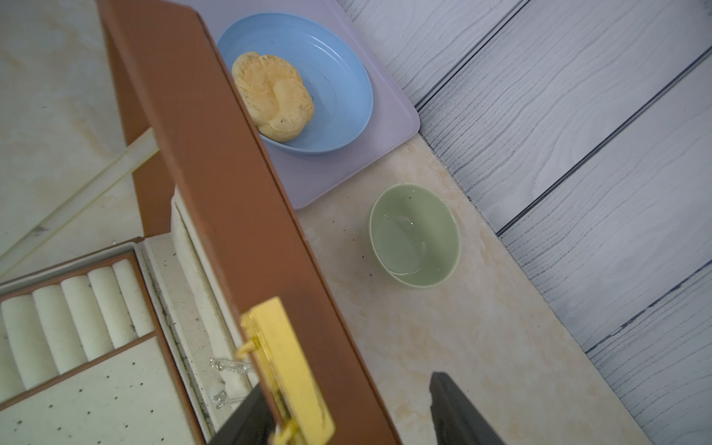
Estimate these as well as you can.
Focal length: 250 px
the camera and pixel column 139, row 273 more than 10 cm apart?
yes
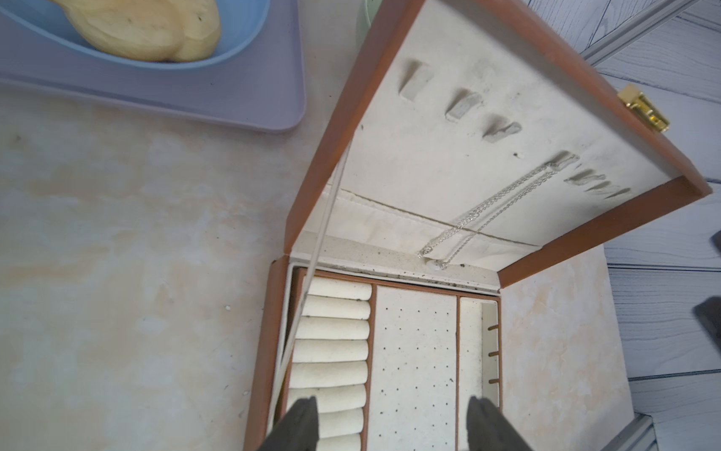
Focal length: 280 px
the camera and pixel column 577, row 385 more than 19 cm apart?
yes
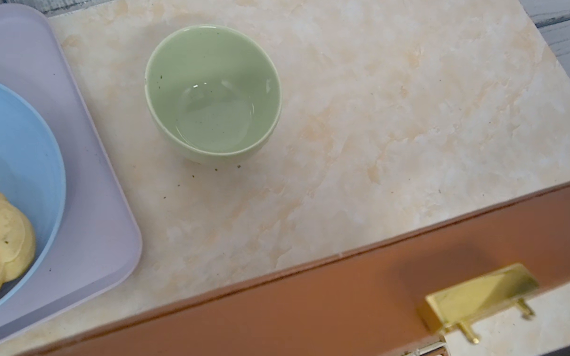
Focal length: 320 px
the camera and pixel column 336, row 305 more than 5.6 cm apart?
yes
